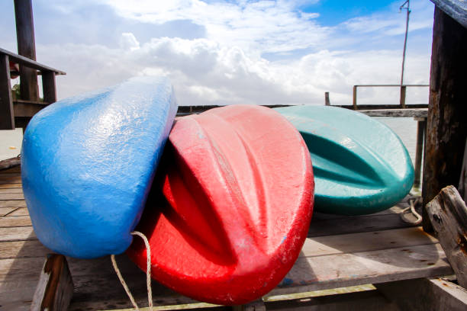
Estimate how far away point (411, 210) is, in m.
2.266
